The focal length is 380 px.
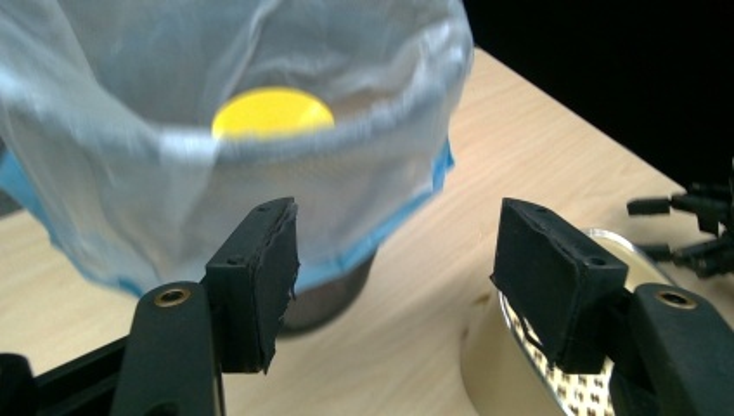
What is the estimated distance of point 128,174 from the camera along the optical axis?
13.2 centimetres

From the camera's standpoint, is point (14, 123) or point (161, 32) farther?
point (161, 32)

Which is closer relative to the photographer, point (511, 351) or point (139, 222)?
point (139, 222)

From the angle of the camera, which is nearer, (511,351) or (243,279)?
(243,279)

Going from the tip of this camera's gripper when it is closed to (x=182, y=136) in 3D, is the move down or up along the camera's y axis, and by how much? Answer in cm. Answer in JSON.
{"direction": "up", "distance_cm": 3.2}

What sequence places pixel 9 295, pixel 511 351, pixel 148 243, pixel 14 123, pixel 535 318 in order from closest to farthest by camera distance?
pixel 535 318
pixel 14 123
pixel 148 243
pixel 511 351
pixel 9 295

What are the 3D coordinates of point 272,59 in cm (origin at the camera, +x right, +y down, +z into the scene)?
(-8.0, -12.5, 31.5)

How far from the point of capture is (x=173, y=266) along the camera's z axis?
0.589 feet

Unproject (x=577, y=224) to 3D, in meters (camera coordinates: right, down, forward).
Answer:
(0.267, 0.020, 0.475)

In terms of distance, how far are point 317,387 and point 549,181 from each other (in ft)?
1.31

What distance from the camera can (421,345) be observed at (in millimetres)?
365

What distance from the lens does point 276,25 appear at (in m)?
0.30

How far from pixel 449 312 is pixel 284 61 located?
0.29 meters

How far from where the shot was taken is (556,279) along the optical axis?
78 millimetres

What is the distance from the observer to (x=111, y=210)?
151mm

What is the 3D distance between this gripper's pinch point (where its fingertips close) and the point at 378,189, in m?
0.07

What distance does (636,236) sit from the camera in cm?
47.4

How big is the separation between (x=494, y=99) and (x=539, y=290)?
1.936 feet

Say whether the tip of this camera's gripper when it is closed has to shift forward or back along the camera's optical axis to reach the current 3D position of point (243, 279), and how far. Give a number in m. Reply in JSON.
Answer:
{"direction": "back", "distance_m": 0.044}

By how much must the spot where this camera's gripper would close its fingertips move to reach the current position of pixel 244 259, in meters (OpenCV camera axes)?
(-0.033, 0.002, -0.043)

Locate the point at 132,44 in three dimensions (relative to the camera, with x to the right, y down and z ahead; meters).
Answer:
(-0.160, -0.112, 0.254)

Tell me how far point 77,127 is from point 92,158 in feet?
0.04

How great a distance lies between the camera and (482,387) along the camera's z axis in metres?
0.31

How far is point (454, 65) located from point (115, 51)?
21.9cm

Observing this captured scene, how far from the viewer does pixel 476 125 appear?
570 millimetres

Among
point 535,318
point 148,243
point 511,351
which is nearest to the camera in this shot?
point 535,318
